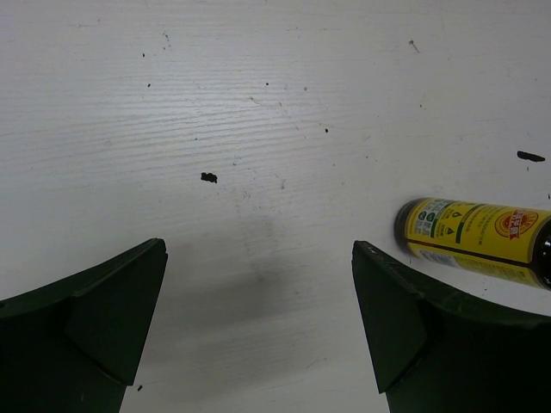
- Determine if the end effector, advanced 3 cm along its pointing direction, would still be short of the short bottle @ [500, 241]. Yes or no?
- no
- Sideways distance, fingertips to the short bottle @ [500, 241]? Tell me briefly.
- Relative to the jaws, the side-to-side position of the short bottle @ [500, 241] is 12.0 cm right.
